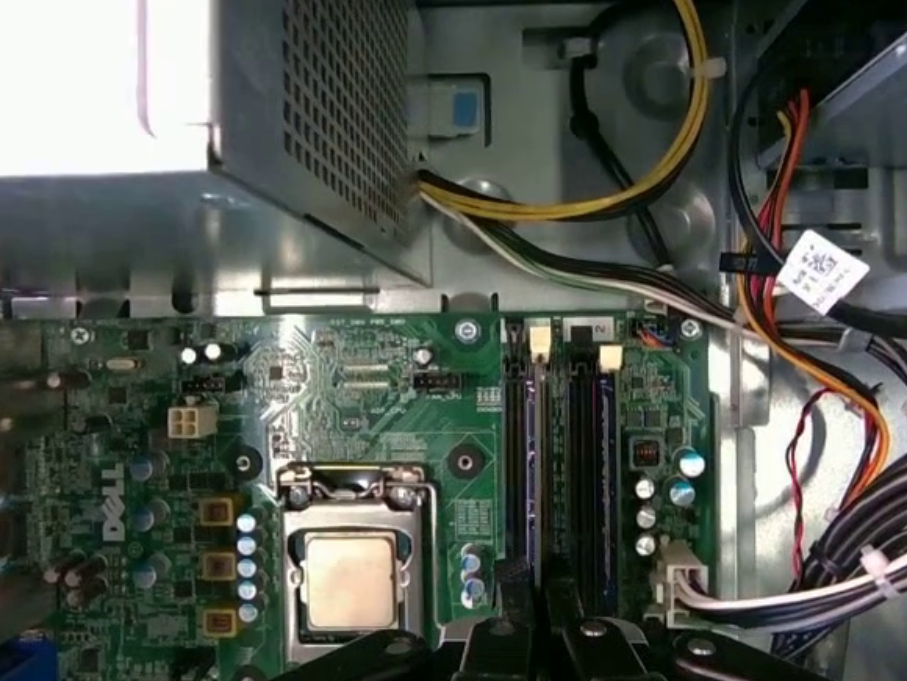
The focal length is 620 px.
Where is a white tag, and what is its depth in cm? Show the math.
Location: (818, 273)
Edges: (791, 251), (847, 292)
Size in the image = √((847 − 791)² + (292 − 251)²) = 69 px
Actual size ≈ 1.3 cm
Distance from the camera = focal length × actual size ÷ size in the image = 620 × 1.3 ÷ 69 = 11.7 cm
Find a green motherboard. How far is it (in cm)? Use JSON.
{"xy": [247, 495], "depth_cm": 20.7}
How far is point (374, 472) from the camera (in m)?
0.204
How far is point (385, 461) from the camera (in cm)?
20.6
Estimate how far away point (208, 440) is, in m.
0.208
